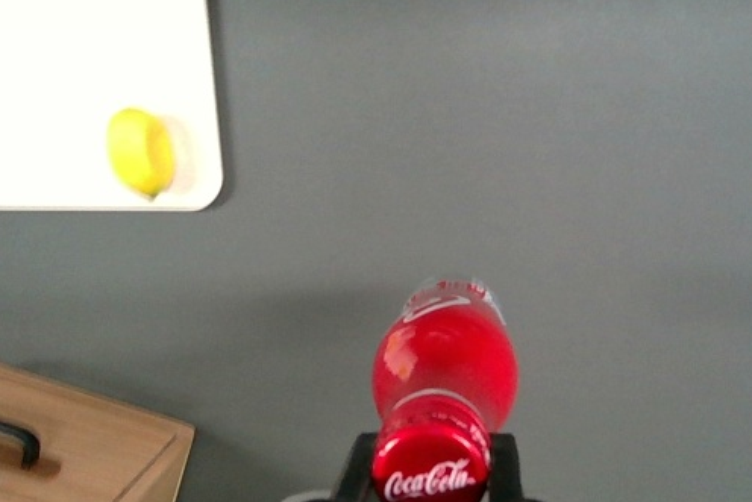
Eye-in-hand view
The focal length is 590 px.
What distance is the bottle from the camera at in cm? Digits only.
18
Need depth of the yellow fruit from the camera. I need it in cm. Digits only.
52
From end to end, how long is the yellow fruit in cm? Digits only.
8
